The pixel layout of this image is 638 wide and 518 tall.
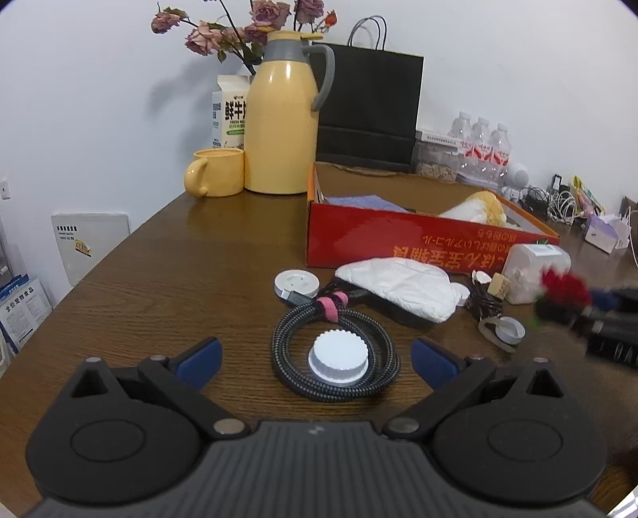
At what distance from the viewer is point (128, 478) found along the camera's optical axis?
3.6cm

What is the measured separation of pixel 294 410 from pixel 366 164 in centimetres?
58.2

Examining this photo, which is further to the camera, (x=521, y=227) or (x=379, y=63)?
(x=379, y=63)

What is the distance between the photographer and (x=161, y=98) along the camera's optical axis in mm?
647

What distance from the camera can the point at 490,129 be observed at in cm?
67.3

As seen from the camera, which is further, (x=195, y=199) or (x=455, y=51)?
(x=455, y=51)

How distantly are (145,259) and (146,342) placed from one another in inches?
5.54

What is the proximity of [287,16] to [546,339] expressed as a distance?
657 mm

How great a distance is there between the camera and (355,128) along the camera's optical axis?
605mm

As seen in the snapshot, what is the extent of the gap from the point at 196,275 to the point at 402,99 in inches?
22.06

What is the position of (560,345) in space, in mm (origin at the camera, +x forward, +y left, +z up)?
(217, -246, -80)

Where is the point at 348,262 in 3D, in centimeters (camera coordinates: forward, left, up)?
(30.5, -3.2, 0.3)

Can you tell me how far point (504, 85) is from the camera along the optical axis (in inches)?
23.77

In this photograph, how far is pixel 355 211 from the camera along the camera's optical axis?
0.901ft

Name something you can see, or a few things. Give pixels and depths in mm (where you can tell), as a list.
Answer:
- coiled braided cable (287, 353)
- pink strap (330, 305): 225 mm
- black paper bag (371, 108): 580 mm
- yellow jug (285, 120): 464 mm
- rose (564, 287): 155 mm
- yellow mug (217, 172): 479 mm

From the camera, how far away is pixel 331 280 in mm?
270

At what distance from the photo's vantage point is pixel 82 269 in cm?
90.0

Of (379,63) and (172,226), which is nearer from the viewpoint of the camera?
(172,226)
